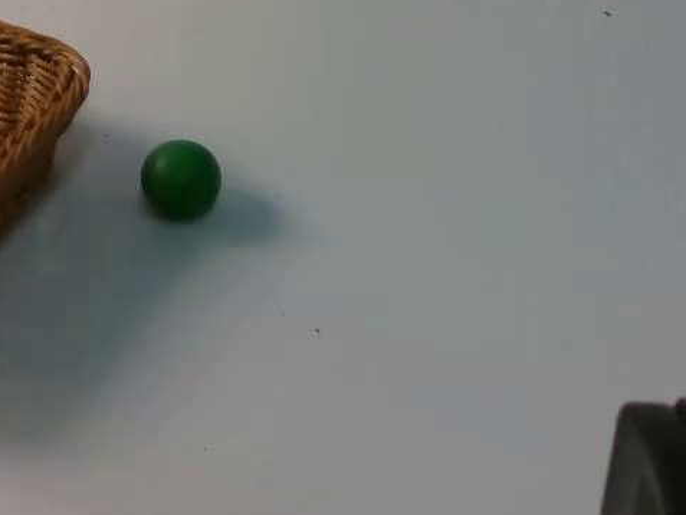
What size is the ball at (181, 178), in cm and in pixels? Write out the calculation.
True size ≈ 4.6 cm
Endpoints: (181, 140), (181, 222)
Size in pixels = 222 - 140 = 82 px
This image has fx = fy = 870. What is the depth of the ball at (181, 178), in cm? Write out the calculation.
Depth = focal length * true size / size in pixels = 870 * 4.6 / 82 = 48.8 cm
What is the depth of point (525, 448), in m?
0.424
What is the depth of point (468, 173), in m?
0.544
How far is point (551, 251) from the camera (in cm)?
50.7
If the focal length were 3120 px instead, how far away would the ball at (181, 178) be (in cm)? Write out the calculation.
Depth = focal length * true size / size in pixels = 3120 * 4.6 / 82 = 175.0 cm
